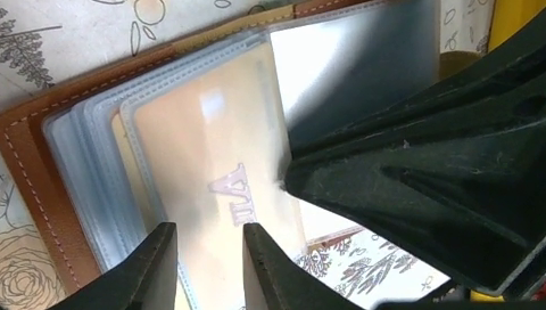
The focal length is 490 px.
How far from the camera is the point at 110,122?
134 millimetres

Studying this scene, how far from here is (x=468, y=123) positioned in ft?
0.49

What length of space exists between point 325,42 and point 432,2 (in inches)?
1.99

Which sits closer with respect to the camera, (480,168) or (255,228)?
(255,228)

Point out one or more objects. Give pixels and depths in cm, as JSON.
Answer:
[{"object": "tan card", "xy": [212, 148], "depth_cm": 15.8}]

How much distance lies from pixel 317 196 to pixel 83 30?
9.5cm

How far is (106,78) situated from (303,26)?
6.7 cm

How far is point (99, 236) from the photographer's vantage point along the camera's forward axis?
14.2cm

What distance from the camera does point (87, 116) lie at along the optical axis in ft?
0.42

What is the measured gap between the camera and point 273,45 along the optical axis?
6.40 inches

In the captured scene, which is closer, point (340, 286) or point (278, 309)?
point (278, 309)

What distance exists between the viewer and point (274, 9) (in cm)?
16.7

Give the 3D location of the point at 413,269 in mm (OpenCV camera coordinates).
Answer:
(78, 64, 282)

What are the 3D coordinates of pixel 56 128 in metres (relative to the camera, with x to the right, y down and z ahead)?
(-0.058, -0.007, 0.124)

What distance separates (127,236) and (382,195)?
0.280ft

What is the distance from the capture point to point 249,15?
0.16 m

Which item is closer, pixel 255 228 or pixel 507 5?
pixel 255 228

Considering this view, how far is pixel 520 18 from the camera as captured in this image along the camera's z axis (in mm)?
243
